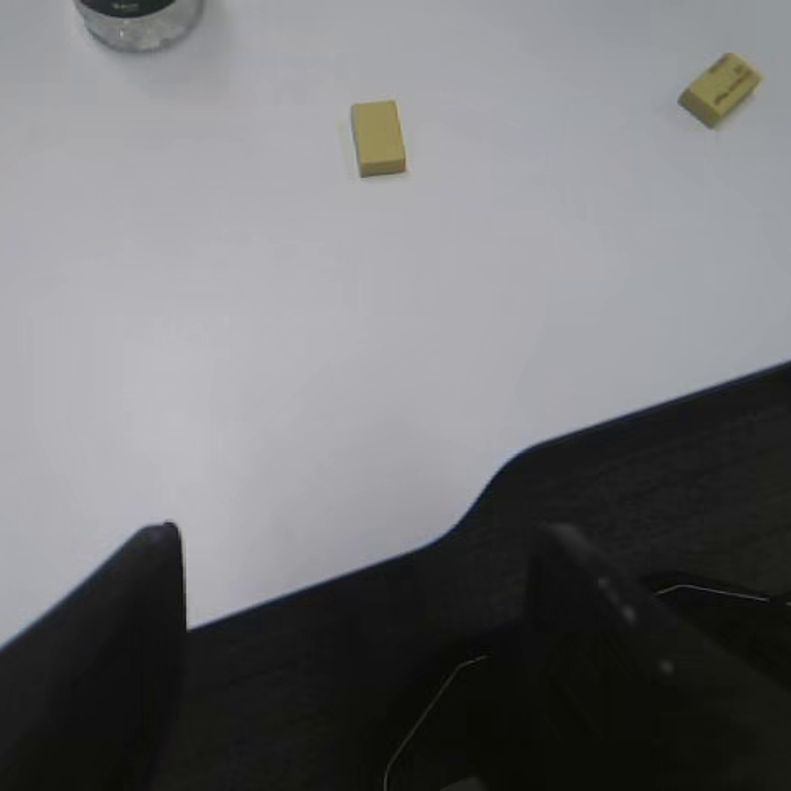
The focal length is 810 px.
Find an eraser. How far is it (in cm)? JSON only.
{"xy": [379, 135], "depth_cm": 37.1}
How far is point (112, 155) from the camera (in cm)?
37.7
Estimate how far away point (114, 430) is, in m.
0.332
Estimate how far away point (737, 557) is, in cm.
102.9
